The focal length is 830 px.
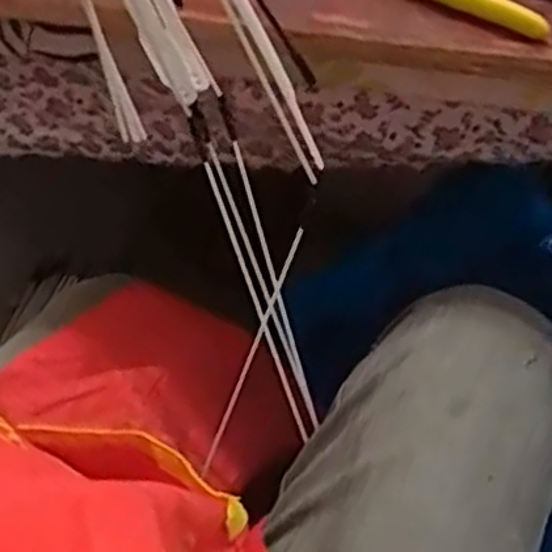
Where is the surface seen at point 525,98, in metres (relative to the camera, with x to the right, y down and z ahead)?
(0.143, -0.102, 0.467)

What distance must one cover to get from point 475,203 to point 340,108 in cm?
59.8

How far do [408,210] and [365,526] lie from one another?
88.5cm

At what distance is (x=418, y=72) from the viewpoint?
0.471 m

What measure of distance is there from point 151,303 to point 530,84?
1.369 ft

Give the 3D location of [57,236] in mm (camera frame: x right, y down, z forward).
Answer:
(-360, -66, 1399)

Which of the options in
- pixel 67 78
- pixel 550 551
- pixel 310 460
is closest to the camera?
pixel 310 460

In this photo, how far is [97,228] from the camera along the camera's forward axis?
1.372m

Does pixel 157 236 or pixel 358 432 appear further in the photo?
pixel 157 236

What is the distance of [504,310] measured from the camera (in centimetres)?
48.7

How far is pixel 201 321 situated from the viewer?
29.13 inches

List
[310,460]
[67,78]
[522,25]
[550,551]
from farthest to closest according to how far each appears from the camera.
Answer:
[550,551], [67,78], [310,460], [522,25]

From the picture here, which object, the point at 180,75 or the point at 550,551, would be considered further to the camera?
the point at 550,551

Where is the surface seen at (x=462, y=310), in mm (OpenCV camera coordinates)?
(111, 20, 494)

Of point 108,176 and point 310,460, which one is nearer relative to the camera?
point 310,460

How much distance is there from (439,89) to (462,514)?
24.0 centimetres

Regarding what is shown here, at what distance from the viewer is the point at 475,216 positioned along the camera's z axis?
1192mm

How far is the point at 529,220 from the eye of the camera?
3.648ft

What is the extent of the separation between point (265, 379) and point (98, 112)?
11.91 inches

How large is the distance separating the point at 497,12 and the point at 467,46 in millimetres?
24

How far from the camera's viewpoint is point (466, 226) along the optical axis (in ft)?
3.956

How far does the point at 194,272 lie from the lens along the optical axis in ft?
4.327

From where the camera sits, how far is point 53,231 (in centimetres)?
139.6
